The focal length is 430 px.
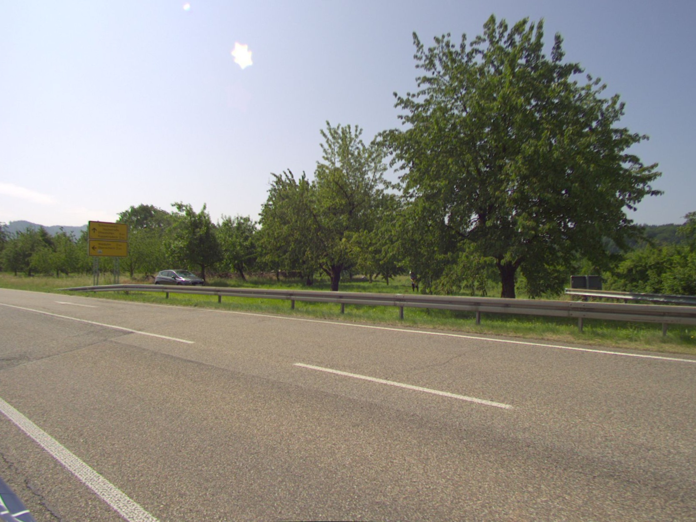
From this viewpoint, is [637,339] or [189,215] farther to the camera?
[189,215]

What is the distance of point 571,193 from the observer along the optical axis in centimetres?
1275

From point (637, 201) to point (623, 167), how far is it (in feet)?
12.3

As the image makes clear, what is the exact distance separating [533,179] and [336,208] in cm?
956

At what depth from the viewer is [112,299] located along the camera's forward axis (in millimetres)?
21005

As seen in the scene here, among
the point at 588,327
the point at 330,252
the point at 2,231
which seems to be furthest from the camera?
the point at 2,231

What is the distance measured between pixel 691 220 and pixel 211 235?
43114mm

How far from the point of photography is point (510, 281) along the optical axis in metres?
16.8

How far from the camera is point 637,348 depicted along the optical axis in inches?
294

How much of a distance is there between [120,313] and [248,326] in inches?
257

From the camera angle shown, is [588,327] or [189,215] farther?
[189,215]

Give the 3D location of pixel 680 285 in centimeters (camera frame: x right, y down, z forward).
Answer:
(2888, 208, 3909)

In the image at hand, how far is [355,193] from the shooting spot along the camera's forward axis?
64.1 feet

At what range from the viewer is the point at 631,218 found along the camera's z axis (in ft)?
48.7

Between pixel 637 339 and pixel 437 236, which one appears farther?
pixel 437 236

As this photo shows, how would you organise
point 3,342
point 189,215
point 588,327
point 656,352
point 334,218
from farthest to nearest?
point 189,215 → point 334,218 → point 588,327 → point 3,342 → point 656,352

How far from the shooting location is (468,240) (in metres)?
16.7

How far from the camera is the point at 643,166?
638 inches

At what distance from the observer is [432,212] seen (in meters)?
16.0

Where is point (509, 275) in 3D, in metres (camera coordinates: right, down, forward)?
(6.12, 0.54, 16.74)

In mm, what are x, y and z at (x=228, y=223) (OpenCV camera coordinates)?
(-10148, -3037, 36229)

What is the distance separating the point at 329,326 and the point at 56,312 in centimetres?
1119

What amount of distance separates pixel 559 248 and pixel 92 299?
21672 millimetres
